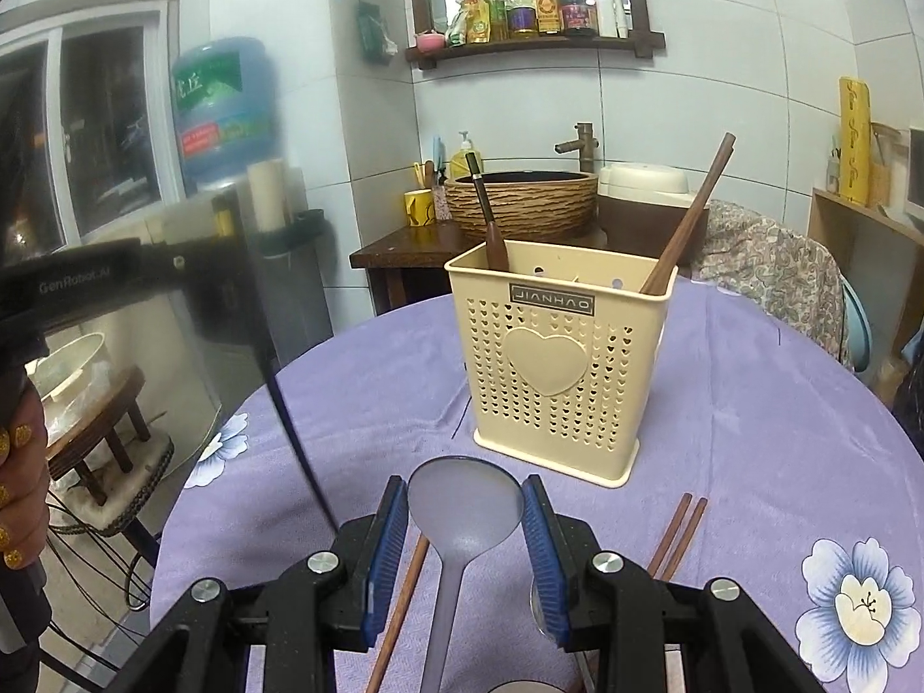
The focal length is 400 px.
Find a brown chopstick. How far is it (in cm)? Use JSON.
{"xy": [407, 589], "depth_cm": 22.5}
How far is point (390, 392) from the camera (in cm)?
40.7
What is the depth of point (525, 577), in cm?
22.9
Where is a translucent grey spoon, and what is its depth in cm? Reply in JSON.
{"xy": [465, 503], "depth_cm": 12.5}
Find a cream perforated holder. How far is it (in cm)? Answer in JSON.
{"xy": [560, 336], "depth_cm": 23.3}
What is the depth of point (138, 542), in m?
0.59
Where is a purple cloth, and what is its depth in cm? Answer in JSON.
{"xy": [756, 424], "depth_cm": 30.5}
